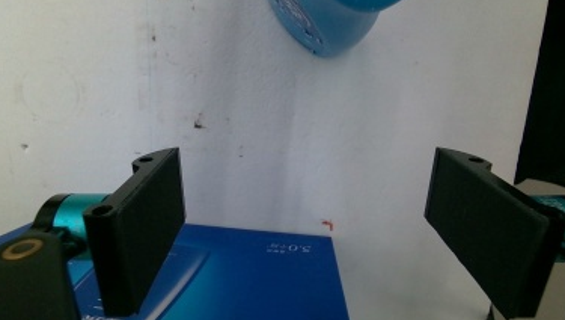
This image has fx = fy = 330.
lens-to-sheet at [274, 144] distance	26.7 centimeters
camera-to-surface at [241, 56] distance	25.5 centimeters
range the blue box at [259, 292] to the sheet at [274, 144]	11.7 centimeters
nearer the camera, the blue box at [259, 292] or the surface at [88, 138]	the blue box at [259, 292]
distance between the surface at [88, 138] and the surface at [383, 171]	24.8 centimeters
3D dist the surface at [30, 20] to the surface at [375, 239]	33.4 centimeters
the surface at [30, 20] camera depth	25.7 centimeters
